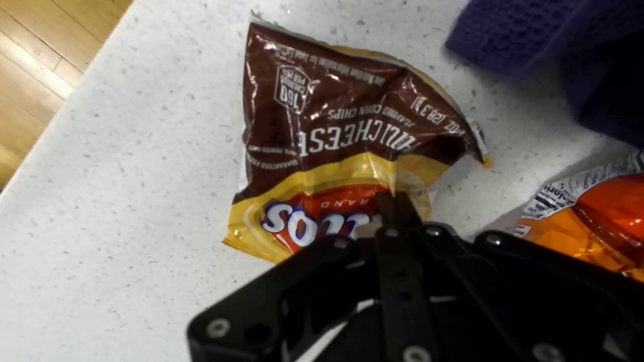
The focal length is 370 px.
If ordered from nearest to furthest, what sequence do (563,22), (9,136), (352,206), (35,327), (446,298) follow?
(446,298) < (563,22) < (352,206) < (35,327) < (9,136)

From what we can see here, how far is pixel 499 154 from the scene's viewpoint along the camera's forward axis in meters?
0.18

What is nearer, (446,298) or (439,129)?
(446,298)

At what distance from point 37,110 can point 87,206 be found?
121.1 cm

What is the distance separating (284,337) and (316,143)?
8.4cm

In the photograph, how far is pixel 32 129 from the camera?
1.16 metres

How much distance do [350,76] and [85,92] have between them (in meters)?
0.12

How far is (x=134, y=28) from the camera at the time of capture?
6.19 inches

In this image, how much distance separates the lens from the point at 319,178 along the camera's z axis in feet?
0.53

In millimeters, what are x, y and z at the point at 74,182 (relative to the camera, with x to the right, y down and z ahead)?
(-134, 1, 198)

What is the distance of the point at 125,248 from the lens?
21.9 cm

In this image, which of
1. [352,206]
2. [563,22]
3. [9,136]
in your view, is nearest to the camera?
[563,22]

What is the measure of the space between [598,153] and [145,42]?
0.703ft

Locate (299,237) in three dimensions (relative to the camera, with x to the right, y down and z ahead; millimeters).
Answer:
(-12, 26, 168)

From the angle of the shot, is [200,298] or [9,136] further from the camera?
[9,136]

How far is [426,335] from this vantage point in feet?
0.24

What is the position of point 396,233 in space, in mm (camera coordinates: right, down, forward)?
(25, 18, 128)

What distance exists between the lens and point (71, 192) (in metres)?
0.20

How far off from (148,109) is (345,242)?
0.388 feet

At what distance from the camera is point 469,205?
0.632 feet

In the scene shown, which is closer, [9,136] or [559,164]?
[559,164]

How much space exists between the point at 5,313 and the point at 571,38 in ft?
1.18

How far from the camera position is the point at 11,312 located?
254mm
